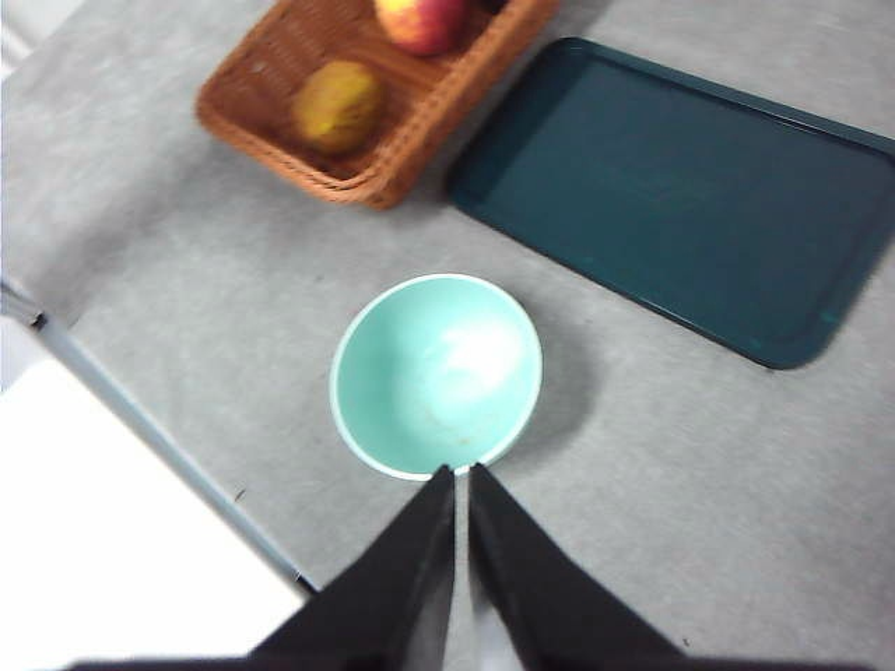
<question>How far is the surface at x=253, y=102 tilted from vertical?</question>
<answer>about 24 degrees</answer>
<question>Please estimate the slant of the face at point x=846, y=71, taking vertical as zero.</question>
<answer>about 90 degrees</answer>
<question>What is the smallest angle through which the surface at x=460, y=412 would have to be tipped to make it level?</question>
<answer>about 4 degrees</answer>
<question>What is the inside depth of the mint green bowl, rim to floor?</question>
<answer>about 4.8 centimetres</answer>
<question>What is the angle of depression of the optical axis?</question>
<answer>about 62 degrees</answer>
